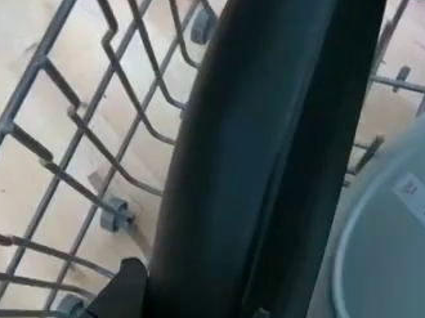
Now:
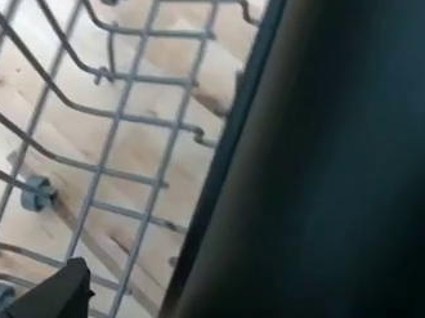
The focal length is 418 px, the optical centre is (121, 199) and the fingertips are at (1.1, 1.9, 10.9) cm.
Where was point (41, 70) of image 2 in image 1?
[137, 102]
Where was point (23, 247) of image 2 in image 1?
[97, 264]
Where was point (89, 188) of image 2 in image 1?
[160, 214]
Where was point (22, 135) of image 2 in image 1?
[112, 161]
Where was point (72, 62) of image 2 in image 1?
[162, 96]
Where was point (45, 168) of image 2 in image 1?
[124, 191]
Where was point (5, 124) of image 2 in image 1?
[101, 150]
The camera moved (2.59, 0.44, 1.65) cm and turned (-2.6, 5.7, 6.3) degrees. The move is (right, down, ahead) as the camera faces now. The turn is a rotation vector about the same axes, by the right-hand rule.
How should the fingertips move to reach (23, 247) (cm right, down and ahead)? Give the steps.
Match in image 1: (97, 264)
Lens distortion: small
Without the rotation = (97, 264) rotated by (2.6, -5.7, -6.3) degrees = (62, 250)
Parallax in x = 62 - 23 = 39 px
Pixels from centre = 62 - 121 = -59 px
Depth = (focal length * move right - pixels from centre * move ahead) / parallax = (418 * 2.59 - (-59) * 1.65) / 39 = (1082.62 - (-97.35)) / 39 = 1179.97 / 39 = 30.3 cm
Right of the camera = (x - centre x) * depth / focal length = (23 - 121) * 30.3 / 418 = -7.1 cm
Down from the camera = (y - centre y) * depth / focal length = (247 - 199) * 30.3 / 418 = 3.5 cm
Offset = (right, down, depth) - fingertips = (-7.1, 3.5, 30.3) - (1.1, 1.9, 10.9) = (-8.2, 1.6, 19.4) cm
Between the fingers? no
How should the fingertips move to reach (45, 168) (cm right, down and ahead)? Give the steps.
Match in image 1: (124, 191)
Lens distortion: small
Without the rotation = (124, 191) rotated by (2.6, -5.7, -6.3) degrees = (80, 174)
Parallax in x = 80 - 45 = 35 px
Pixels from centre = 80 - 121 = -41 px
Depth = (focal length * move right - pixels from centre * move ahead) / parallax = (418 * 2.59 - (-41) * 1.65) / 35 = (1082.62 - (-67.65)) / 35 = 1150.27 / 35 = 32.9 cm
Right of the camera = (x - centre x) * depth / focal length = (45 - 121) * 32.9 / 418 = -6.0 cm
Down from the camera = (y - centre y) * depth / focal length = (168 - 199) * 32.9 / 418 = -2.4 cm
Offset = (right, down, depth) - fingertips = (-6.0, -2.4, 32.9) - (1.1, 1.9, 10.9) = (-7.1, -4.3, 22.0) cm
Between the fingers? no
